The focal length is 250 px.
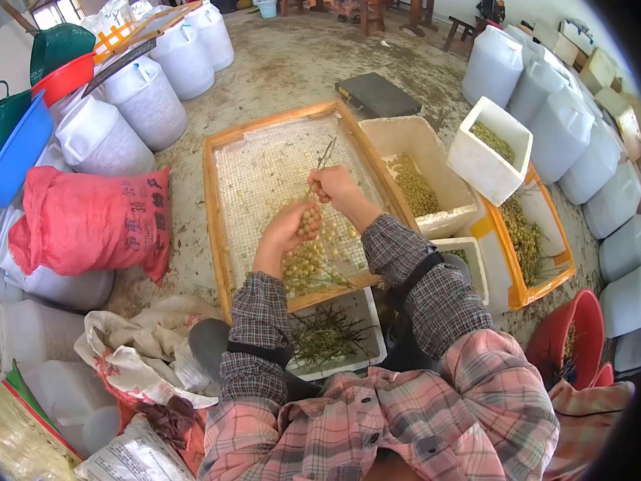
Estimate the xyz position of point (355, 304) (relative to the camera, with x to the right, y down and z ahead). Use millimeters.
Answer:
(128, 232, 865)

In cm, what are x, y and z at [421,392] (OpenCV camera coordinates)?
(12.2, 17.4, 22.9)

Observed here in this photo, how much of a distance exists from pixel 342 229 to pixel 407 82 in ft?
5.056

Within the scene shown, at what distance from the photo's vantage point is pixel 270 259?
39.3cm

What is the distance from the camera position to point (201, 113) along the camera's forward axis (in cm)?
134.9

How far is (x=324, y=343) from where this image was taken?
70.5 centimetres

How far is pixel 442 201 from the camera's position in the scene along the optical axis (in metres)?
0.975

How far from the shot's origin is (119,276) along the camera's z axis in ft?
3.122

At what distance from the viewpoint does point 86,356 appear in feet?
1.215

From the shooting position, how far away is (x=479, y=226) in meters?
0.775

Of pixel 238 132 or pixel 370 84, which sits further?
pixel 370 84

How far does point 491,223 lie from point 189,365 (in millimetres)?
997

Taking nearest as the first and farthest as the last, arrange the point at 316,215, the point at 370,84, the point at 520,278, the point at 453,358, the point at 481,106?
1. the point at 453,358
2. the point at 316,215
3. the point at 520,278
4. the point at 481,106
5. the point at 370,84

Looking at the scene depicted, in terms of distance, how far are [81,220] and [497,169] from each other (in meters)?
1.369

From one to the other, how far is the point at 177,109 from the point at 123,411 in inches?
59.48

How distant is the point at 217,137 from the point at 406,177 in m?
0.814

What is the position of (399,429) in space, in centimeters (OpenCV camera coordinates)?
(8.6, 18.8, 18.4)

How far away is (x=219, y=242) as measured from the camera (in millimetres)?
546

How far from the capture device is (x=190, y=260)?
0.983m

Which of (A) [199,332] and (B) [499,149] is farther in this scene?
(B) [499,149]

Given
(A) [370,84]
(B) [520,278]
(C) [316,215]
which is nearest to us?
(C) [316,215]

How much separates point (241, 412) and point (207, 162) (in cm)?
64.4

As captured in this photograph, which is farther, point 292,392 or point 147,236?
point 147,236
